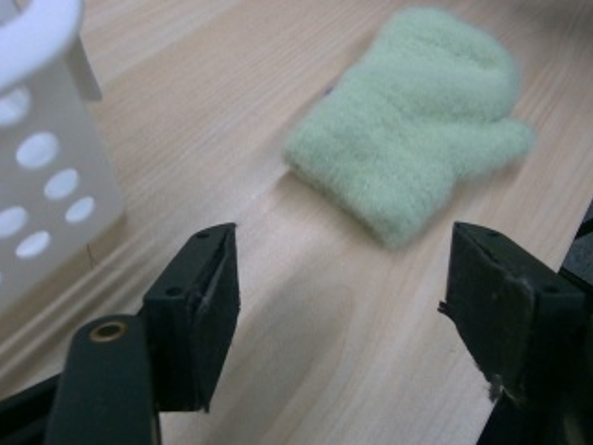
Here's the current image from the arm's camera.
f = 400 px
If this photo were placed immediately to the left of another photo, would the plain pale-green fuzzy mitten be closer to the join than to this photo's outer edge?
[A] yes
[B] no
[A]
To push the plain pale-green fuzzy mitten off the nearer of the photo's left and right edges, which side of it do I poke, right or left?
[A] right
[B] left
[B]
